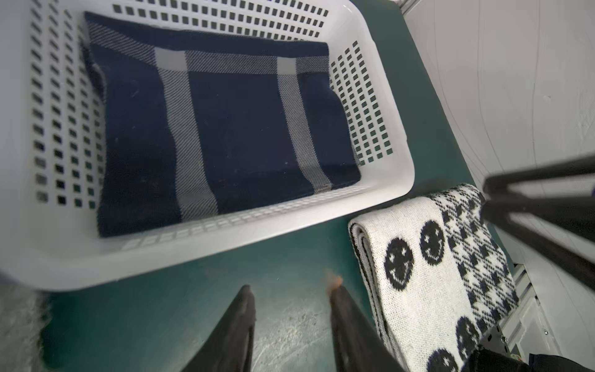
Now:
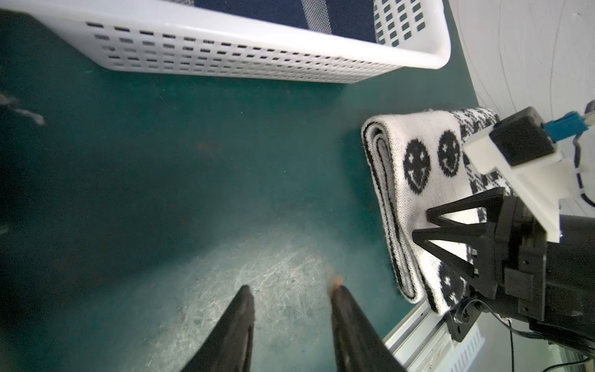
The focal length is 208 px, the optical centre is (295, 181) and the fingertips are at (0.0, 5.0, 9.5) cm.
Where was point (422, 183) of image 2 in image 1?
[406, 277]
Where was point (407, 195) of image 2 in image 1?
[390, 293]
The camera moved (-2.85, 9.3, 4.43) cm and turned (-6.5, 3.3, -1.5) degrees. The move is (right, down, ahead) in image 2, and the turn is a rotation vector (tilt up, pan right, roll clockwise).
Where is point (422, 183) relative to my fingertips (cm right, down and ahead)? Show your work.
Match in image 1: (406, 277)
Lens distortion: small, but non-square pixels can throw off triangulation
Depth ≈ 26.5 cm
Right of the camera = (x − centre x) × depth / focal length = (422 − 295) × 26.5 / 208 = 16.2 cm
Down from the camera = (y − centre y) × depth / focal length = (183 − 181) × 26.5 / 208 = 0.3 cm
From the fingertips = (right, down, depth) − fingertips = (16.2, 0.3, 26.5) − (0.0, 5.0, 9.5) = (16.2, -4.7, 17.0) cm
Between the fingers? no
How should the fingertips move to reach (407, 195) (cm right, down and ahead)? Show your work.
Match in image 1: (390, 293)
Lens distortion: small, but non-square pixels can throw off triangulation
Depth ≈ 24.8 cm
Right of the camera ≈ 13.3 cm
Down from the camera ≈ 1.5 cm
From the fingertips = (right, down, depth) − fingertips = (13.3, 1.5, 24.8) − (0.0, 5.0, 9.5) = (13.3, -3.5, 15.3) cm
Between the fingers? no
